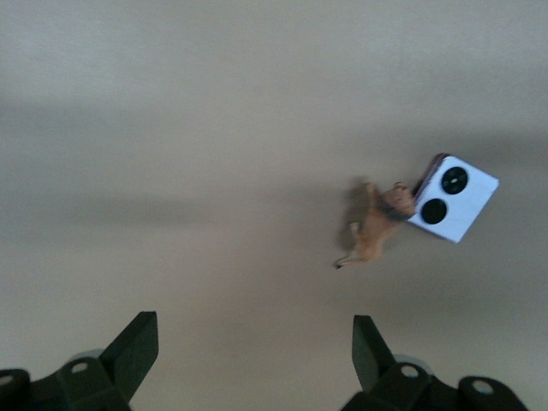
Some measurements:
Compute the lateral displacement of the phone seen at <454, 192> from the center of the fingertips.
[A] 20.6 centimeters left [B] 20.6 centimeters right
B
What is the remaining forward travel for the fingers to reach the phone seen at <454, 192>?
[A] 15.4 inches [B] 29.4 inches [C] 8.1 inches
C
